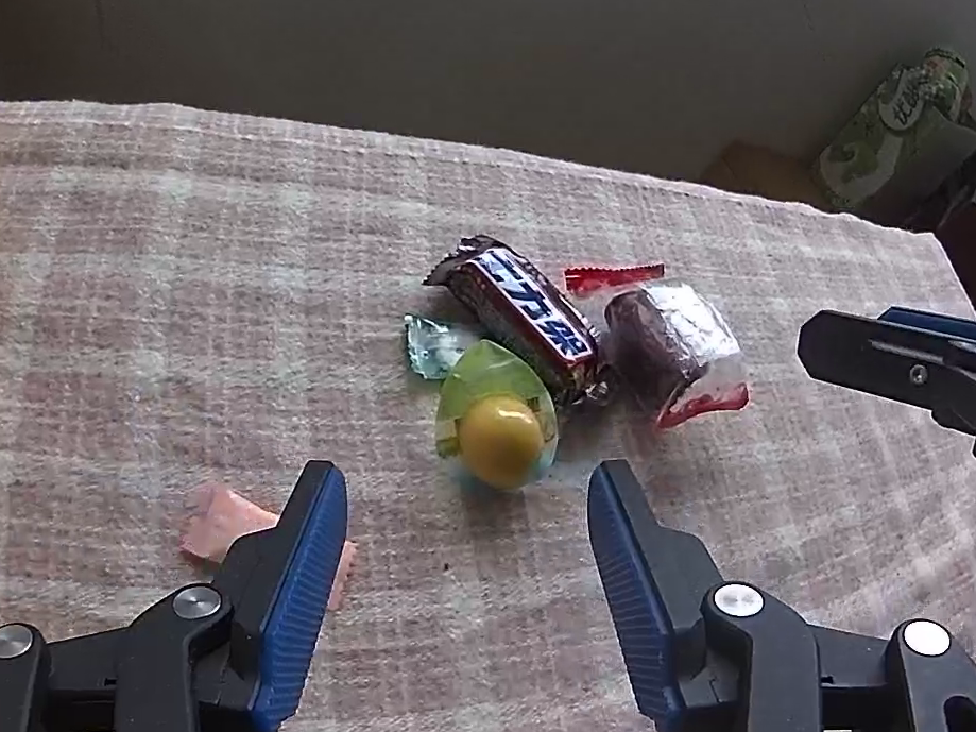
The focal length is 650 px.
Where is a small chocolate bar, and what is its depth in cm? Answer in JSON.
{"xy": [513, 300], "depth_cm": 22.9}
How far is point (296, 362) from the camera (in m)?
0.213
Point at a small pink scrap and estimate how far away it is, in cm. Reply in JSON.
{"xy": [224, 515], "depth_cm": 17.3}
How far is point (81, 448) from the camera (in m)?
0.172
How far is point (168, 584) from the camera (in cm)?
16.0
